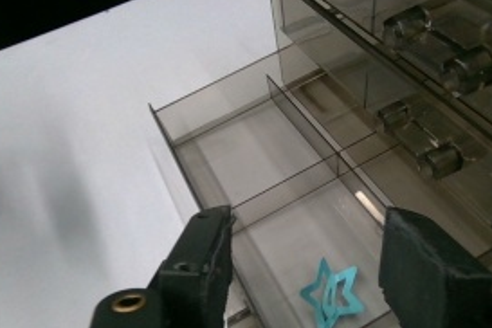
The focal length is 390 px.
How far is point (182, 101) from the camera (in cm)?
21.1
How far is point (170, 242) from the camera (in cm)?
19.2
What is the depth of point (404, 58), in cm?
13.1
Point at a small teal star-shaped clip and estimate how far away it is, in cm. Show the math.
Location: (328, 310)
Edges: (320, 264), (344, 314)
Size in pixels = sqrt((344 - 320)^2 + (314 - 264)^2) = 55 px
Real size ≈ 2.4 cm
Depth = focal length * real size / size in pixels = 390 * 2.4 / 55 = 17.0 cm
